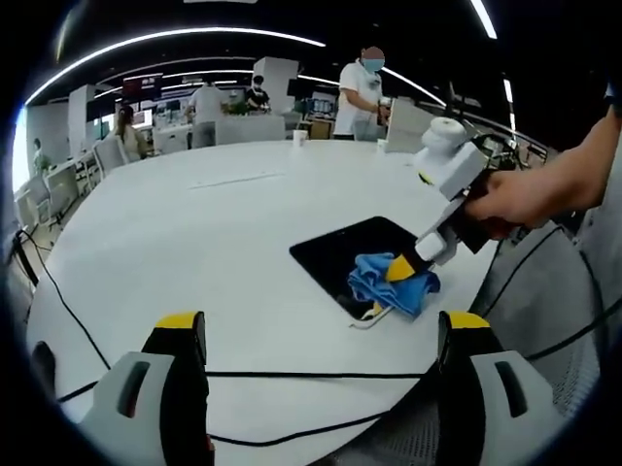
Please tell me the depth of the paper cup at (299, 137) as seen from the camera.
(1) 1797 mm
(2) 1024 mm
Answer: 2
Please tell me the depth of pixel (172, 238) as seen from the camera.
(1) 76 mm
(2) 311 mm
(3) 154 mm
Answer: 2
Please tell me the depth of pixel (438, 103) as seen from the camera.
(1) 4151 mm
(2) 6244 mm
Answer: 1
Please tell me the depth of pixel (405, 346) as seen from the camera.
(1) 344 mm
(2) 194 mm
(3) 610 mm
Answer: 2
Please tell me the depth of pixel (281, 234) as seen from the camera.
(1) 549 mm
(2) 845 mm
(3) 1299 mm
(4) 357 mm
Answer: 4
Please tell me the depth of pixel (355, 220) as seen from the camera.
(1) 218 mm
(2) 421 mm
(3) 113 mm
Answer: 2
